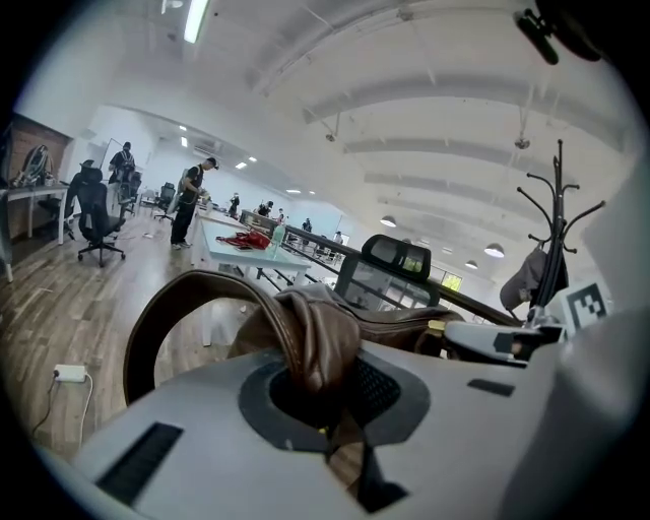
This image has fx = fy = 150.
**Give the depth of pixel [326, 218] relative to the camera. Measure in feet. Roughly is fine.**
roughly 18 ft

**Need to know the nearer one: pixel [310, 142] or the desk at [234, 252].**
the desk at [234, 252]

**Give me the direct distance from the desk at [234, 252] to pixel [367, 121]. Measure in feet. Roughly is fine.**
roughly 12 ft

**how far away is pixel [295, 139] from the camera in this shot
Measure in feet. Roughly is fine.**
roughly 10 ft

